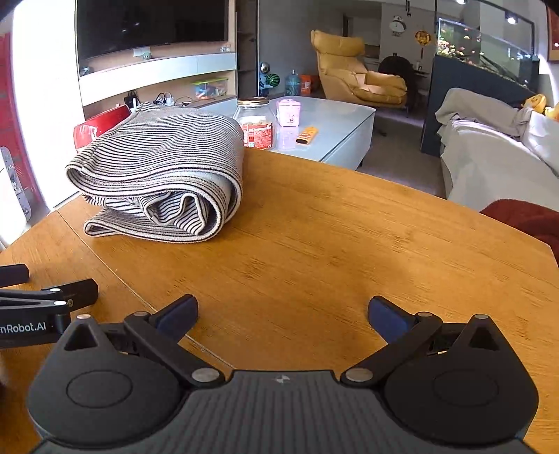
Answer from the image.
depth at the spot at (442, 112)	145.7cm
the spot at (442, 112) to the spot at (400, 114) dist	194.2cm
the spot at (287, 252) z-depth	19.7cm
the spot at (400, 114) depth	312.7cm
camera range to the spot at (423, 299)	15.8cm
the spot at (433, 329) depth estimate	7.5cm
the spot at (293, 131) depth from viewpoint	82.0cm
